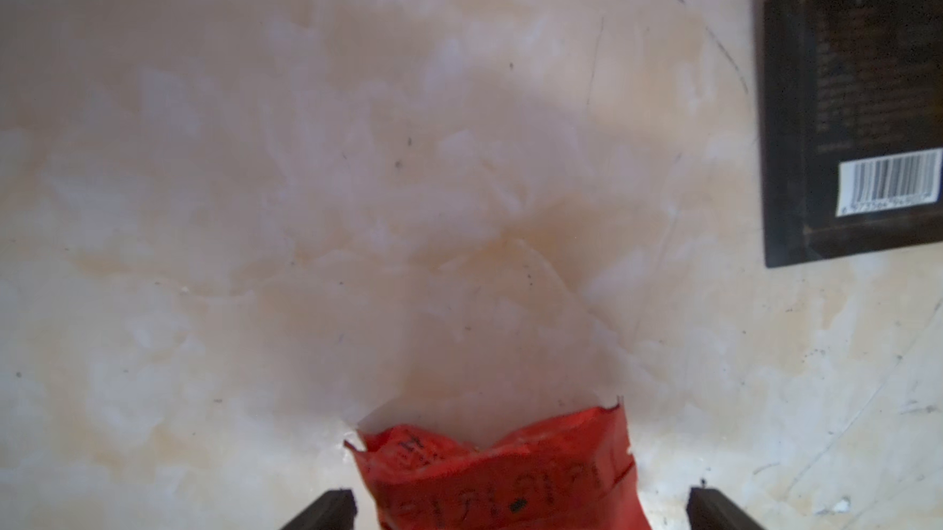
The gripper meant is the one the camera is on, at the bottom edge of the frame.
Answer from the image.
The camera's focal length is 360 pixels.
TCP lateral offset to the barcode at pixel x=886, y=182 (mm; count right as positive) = 122
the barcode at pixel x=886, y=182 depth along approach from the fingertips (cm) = 6.1
